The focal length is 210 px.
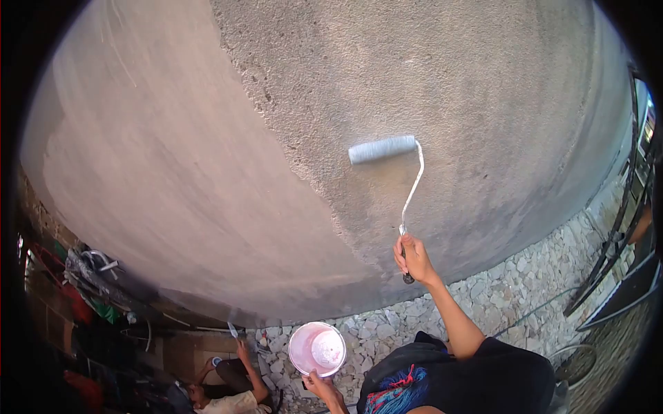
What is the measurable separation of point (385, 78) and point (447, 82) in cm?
11.1

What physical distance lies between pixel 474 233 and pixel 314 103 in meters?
0.781

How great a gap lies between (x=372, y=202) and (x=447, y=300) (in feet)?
0.900

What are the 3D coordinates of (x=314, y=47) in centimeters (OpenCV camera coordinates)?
(-3.5, -20.7, 21.1)

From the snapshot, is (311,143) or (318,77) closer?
(318,77)

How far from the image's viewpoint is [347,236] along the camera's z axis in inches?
22.21

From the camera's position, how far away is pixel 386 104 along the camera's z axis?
0.976ft

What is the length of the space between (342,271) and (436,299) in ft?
1.317

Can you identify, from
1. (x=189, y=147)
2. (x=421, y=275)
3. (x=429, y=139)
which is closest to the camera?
(x=189, y=147)

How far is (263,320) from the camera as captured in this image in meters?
1.438

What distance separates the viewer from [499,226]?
76.0cm

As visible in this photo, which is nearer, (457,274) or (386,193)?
(386,193)

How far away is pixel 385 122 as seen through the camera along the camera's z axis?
324mm

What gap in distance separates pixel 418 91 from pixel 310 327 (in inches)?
25.03

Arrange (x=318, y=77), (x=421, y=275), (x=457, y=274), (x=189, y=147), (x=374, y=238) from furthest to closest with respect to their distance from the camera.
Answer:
1. (x=457, y=274)
2. (x=374, y=238)
3. (x=421, y=275)
4. (x=189, y=147)
5. (x=318, y=77)

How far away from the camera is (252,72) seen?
0.219 meters

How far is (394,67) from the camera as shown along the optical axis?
0.248 meters

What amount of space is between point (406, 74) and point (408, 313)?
1.469m

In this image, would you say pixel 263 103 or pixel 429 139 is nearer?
pixel 263 103

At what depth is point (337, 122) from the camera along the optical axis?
1.012ft

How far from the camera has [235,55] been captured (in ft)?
0.633

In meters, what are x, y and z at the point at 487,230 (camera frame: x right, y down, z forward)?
(0.623, 0.087, 0.761)

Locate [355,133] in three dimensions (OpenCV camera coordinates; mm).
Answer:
(22, -124, 332)
